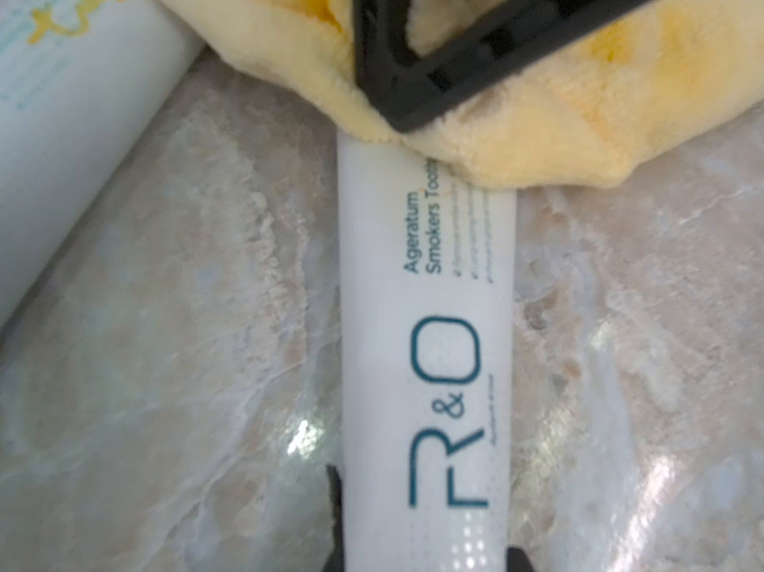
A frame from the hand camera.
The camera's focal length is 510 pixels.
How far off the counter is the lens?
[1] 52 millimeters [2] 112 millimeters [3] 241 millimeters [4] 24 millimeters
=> 2
